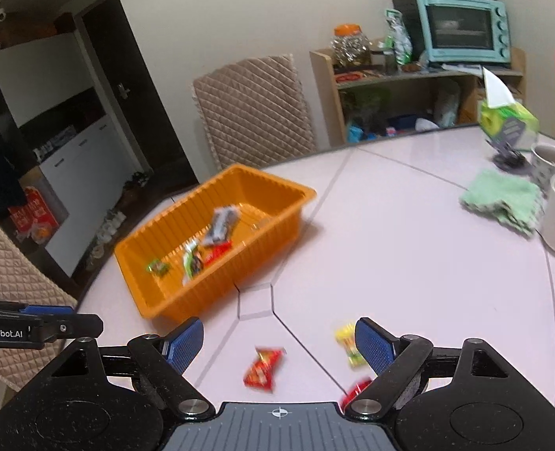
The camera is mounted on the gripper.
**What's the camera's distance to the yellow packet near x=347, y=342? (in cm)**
27.4cm.

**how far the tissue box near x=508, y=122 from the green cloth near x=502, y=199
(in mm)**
208mm.

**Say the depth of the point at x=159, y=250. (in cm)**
47.7cm.

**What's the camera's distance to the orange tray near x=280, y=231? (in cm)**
39.7cm.

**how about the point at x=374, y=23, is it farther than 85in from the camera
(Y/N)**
N.

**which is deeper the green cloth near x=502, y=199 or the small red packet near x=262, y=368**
The green cloth.

